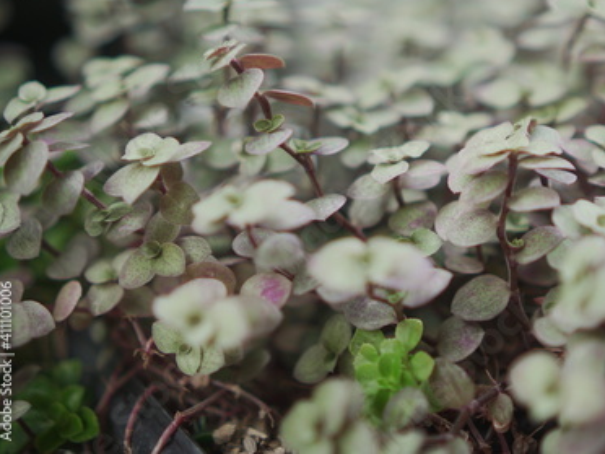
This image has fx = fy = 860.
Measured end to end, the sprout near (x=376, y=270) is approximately 2 centimeters.
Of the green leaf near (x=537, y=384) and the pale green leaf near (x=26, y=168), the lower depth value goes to the green leaf.
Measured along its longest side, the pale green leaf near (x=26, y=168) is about 1 centimeter.
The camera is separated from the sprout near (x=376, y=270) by 13 centimeters.
